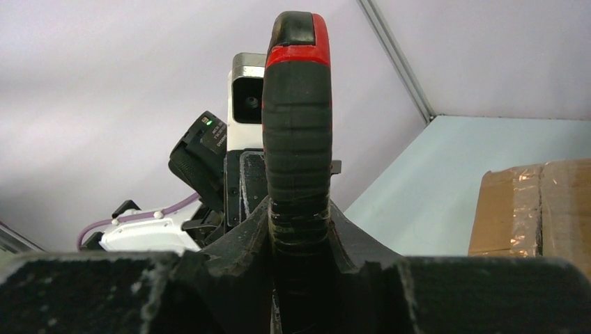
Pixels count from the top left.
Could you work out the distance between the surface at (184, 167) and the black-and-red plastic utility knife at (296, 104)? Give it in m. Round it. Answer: Around 0.22 meters.
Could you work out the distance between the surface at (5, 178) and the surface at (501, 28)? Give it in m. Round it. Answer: Around 1.09 meters.
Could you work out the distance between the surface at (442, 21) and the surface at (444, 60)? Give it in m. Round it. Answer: Around 0.11 meters.
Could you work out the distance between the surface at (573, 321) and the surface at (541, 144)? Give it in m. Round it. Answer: Around 0.78 meters.
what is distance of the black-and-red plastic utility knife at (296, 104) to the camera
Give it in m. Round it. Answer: Around 0.07 meters.
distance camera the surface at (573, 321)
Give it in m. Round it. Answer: Around 0.03 meters.
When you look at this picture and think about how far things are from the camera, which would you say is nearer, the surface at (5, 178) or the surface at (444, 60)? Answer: The surface at (5, 178).
